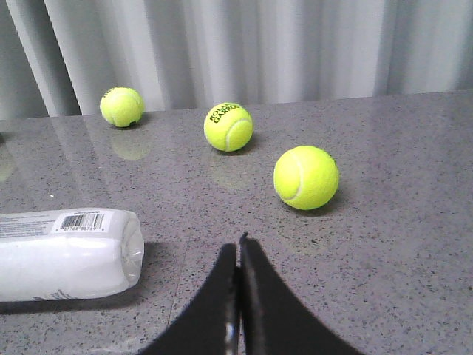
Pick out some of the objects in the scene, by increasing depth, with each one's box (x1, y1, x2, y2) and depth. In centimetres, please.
- white cylindrical bottle: [0, 208, 144, 302]; 27.8 cm
- yellow tennis ball: [273, 146, 338, 210]; 35.3 cm
- yellow tennis ball: [204, 102, 253, 152]; 47.6 cm
- yellow tennis ball: [100, 87, 144, 127]; 58.1 cm

